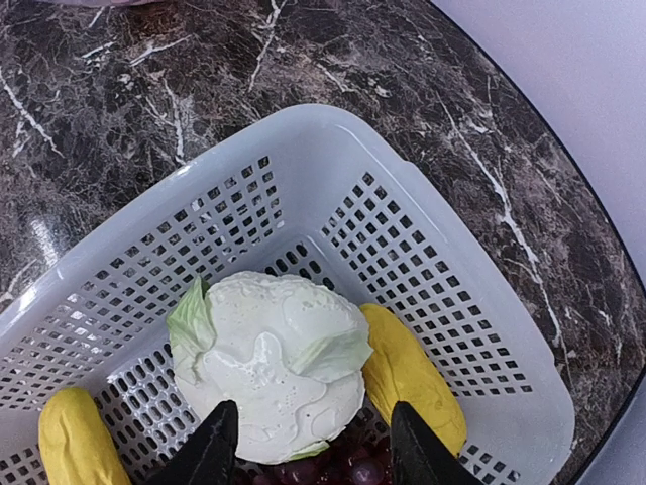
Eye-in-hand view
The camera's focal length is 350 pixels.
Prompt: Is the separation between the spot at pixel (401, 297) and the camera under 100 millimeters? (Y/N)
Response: N.

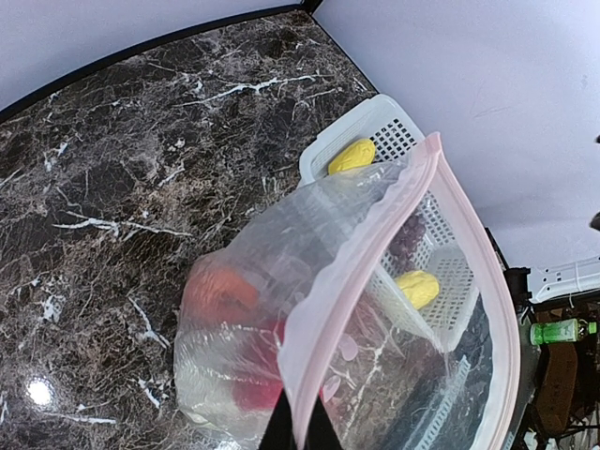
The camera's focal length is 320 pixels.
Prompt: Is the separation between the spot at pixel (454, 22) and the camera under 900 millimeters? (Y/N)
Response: Y.

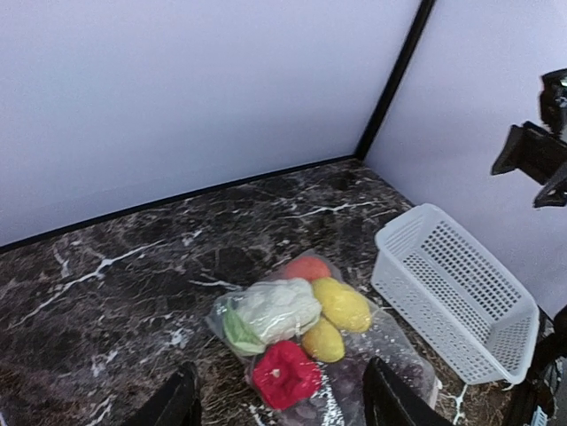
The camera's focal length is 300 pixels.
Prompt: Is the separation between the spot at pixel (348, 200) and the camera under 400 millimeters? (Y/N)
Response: N.

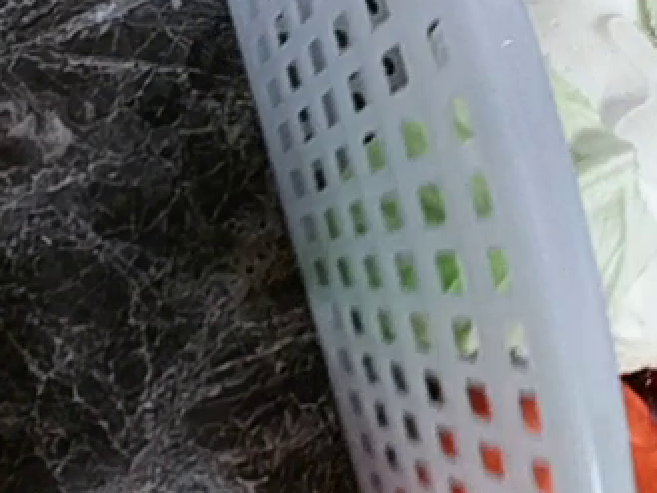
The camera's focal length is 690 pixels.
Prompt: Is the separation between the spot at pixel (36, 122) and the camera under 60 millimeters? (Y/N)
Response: N.

